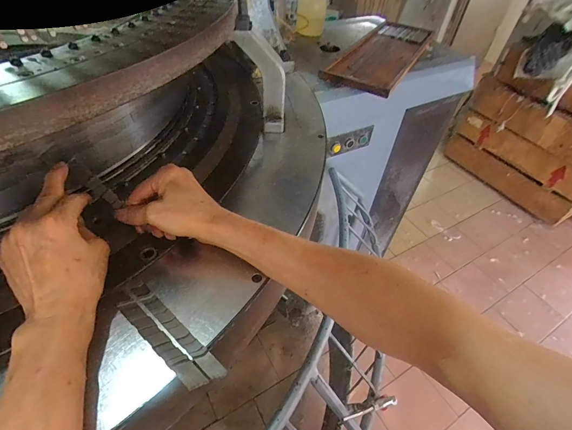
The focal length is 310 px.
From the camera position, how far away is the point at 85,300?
0.279 metres

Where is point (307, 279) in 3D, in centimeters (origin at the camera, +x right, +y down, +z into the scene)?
(2.3, 6.6, 31.8)

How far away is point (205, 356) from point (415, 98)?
84.2cm

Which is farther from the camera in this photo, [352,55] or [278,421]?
[352,55]

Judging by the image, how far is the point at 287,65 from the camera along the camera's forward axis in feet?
2.419

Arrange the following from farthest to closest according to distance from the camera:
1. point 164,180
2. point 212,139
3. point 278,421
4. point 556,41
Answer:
1. point 556,41
2. point 212,139
3. point 278,421
4. point 164,180

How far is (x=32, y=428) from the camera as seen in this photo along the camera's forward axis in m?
0.210

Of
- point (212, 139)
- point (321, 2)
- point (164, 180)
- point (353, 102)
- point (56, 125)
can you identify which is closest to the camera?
point (56, 125)

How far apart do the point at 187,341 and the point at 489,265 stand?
2.165 m

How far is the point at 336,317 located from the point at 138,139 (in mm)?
372

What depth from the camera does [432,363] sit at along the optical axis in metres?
0.272

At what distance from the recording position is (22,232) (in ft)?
0.865

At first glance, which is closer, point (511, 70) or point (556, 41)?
point (556, 41)

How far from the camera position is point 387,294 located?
0.956 feet

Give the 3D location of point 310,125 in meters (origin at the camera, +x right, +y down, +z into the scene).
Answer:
(0.046, -0.168, 0.578)

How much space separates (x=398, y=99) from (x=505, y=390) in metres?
0.739

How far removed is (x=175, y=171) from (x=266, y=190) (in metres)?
0.308

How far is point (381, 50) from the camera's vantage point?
85.9cm

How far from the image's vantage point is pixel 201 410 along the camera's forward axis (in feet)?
4.216

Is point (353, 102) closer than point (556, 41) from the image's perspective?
Yes

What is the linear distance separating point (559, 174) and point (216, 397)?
236.7cm

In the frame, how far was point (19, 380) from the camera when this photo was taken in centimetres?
22.7

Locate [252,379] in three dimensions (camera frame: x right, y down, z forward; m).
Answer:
(-0.152, 0.740, 1.384)
